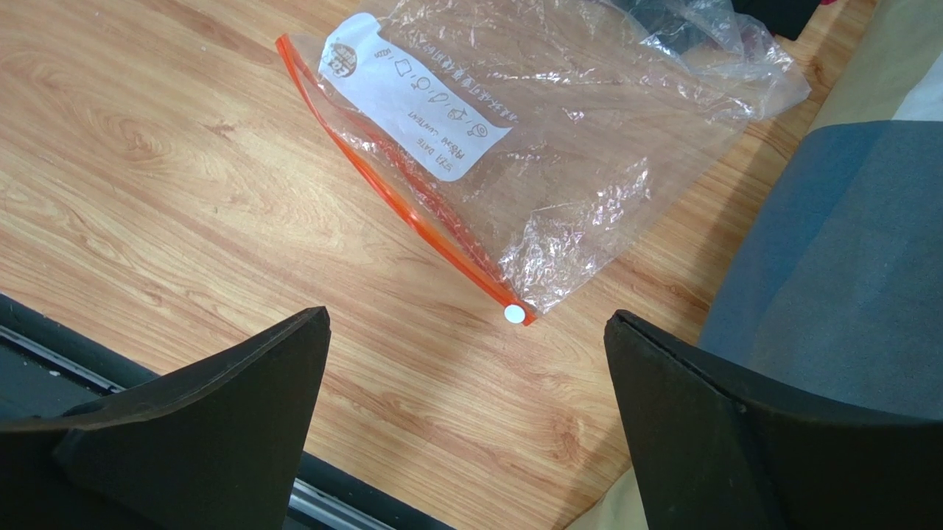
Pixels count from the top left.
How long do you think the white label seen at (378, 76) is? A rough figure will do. 12 centimeters
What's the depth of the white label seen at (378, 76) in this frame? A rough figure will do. 31 centimeters
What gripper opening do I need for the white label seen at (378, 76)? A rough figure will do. 5 centimeters
